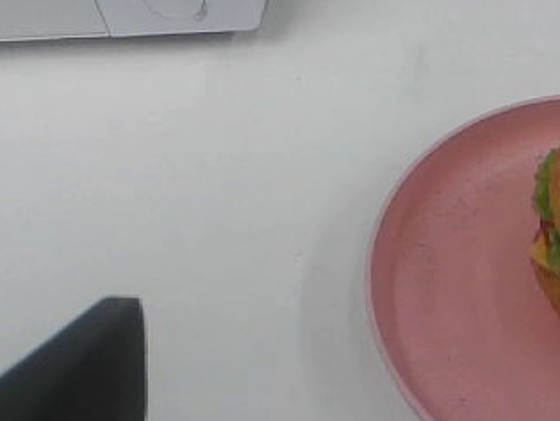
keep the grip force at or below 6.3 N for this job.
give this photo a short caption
pink plate on a white surface
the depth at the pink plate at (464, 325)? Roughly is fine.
I'd say 40 centimeters.
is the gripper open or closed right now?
can't tell from this view
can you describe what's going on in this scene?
a round pink plate sits on a white surface, with some food with green and yellow bits just coming into view at the right edge. part of a silvery grey object shows at the top left, and a dark shape pokes in at the bottom left.
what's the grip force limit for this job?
6.3 N
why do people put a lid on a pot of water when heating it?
it traps the heat so the water boils faster.
